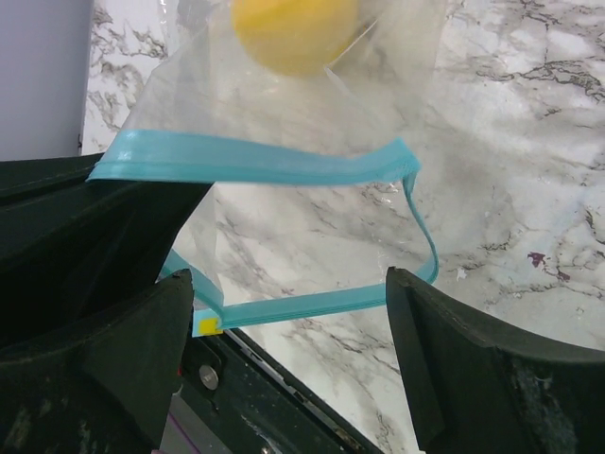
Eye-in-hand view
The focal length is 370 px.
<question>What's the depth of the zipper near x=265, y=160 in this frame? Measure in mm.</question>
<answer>106 mm</answer>
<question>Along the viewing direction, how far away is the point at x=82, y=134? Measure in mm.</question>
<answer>490 mm</answer>
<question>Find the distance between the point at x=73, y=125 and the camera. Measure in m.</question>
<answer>0.527 m</answer>
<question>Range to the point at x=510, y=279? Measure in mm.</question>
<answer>234 mm</answer>
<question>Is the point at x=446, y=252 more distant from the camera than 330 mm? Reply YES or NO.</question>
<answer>NO</answer>
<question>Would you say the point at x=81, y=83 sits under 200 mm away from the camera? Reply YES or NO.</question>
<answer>NO</answer>
